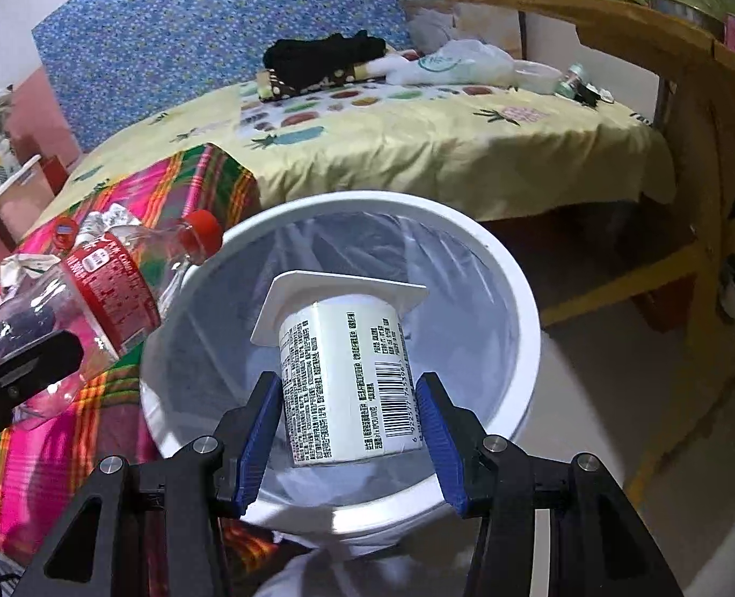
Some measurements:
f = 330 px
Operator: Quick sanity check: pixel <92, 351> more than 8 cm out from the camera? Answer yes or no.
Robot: Yes
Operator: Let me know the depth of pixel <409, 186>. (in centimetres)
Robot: 54.7 cm
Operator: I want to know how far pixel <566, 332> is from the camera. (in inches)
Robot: 27.5 in
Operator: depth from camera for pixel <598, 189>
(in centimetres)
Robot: 57.2 cm
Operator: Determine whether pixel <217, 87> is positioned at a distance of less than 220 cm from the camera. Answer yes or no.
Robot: Yes
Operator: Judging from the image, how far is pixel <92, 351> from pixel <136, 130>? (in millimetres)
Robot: 1400 mm
